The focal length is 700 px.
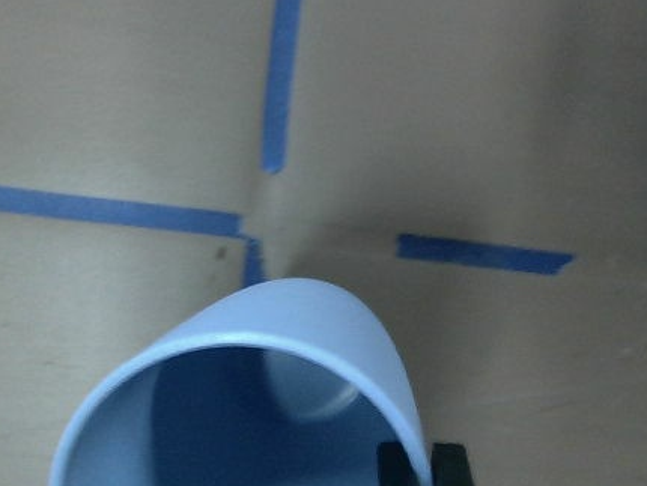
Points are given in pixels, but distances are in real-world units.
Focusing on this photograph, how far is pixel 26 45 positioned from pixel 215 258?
0.356ft

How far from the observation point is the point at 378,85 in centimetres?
27.3

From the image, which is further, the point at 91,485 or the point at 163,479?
the point at 163,479

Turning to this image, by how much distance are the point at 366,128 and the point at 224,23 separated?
0.223 ft

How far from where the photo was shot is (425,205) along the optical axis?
0.916 feet

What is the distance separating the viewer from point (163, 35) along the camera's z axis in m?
0.272

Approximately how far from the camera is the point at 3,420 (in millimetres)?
297

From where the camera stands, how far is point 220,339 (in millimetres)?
144

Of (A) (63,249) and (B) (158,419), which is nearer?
(B) (158,419)

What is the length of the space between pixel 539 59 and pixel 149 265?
176 mm

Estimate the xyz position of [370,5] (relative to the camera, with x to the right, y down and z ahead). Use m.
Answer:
(0.018, -0.093, 0.268)

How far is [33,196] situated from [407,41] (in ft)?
0.521

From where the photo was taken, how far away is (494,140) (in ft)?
0.900

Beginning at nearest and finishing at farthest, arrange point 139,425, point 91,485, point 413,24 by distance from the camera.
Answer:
point 91,485 → point 139,425 → point 413,24

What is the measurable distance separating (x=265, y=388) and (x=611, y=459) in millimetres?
155

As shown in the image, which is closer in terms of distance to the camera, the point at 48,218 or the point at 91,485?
the point at 91,485

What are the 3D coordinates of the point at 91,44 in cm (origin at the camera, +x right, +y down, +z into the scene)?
(-8.9, -7.7, 27.4)

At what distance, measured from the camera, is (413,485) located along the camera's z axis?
0.140m

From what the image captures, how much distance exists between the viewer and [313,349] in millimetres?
145

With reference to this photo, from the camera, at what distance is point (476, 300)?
11.20 inches

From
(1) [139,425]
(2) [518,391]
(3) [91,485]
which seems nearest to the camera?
(3) [91,485]

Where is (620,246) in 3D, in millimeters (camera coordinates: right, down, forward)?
(123, 1, 279)

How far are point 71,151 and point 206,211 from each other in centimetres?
5.7
